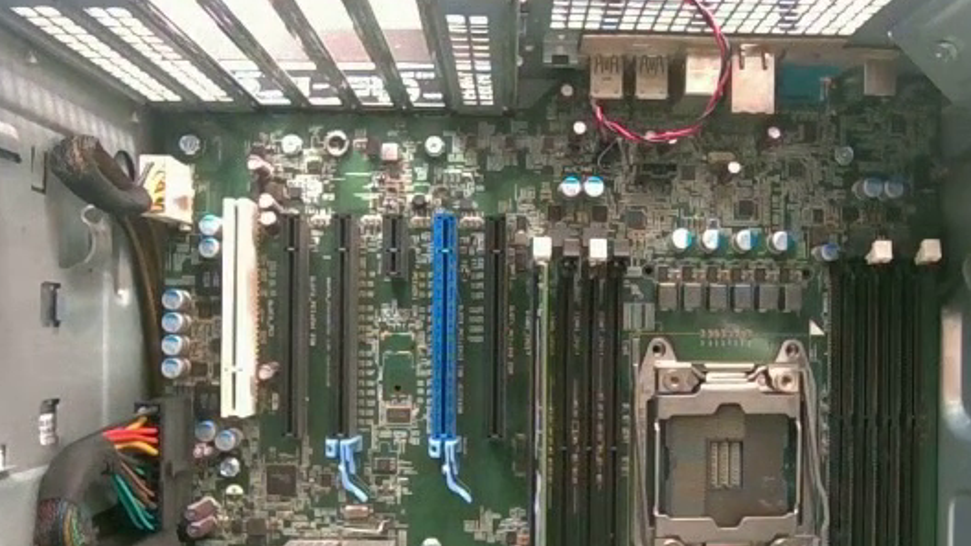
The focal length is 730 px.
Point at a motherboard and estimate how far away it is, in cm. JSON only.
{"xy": [495, 363], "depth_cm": 29.7}
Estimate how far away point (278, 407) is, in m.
0.298
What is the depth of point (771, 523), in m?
0.299
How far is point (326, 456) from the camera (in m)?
0.299
